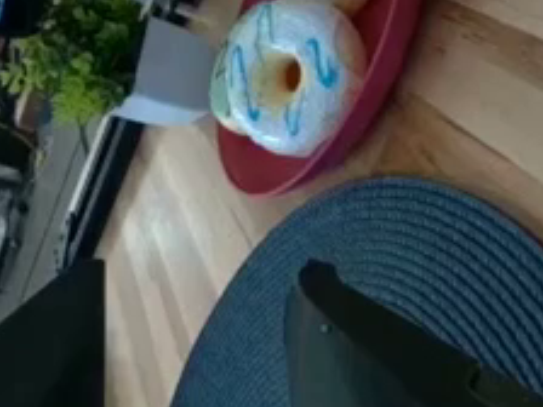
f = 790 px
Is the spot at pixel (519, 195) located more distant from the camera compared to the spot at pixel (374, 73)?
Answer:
Nope
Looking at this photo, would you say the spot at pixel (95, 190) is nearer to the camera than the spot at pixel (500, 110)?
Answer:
Nope
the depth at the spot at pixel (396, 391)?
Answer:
75 mm
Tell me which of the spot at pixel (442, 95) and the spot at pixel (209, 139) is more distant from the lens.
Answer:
The spot at pixel (209, 139)
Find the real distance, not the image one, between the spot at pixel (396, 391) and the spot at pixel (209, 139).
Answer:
540 mm
